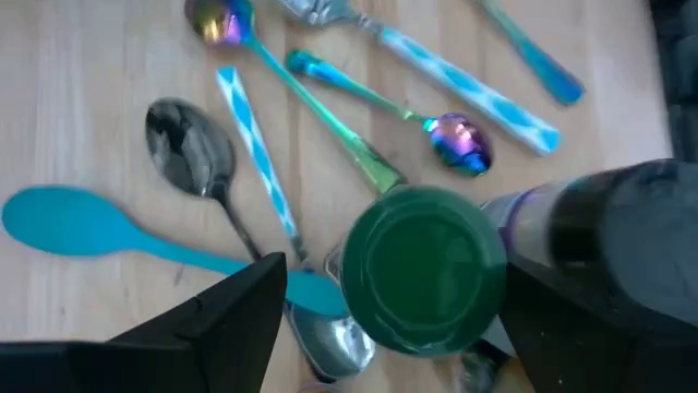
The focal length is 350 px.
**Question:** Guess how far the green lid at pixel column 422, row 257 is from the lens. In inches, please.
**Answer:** 4 inches

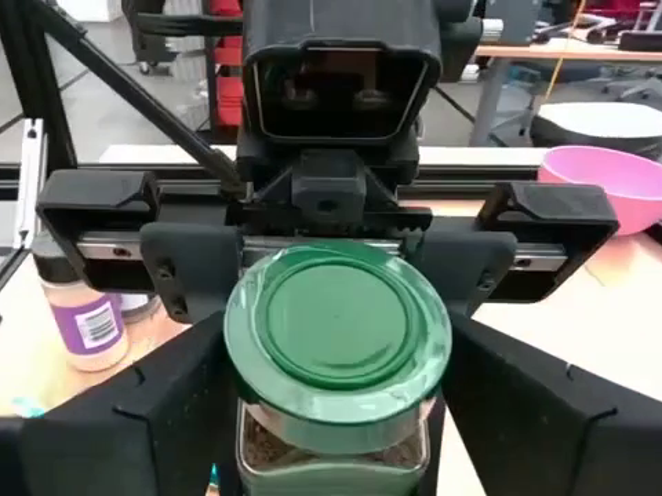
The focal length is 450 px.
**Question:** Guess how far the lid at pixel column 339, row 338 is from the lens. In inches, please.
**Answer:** 3 inches

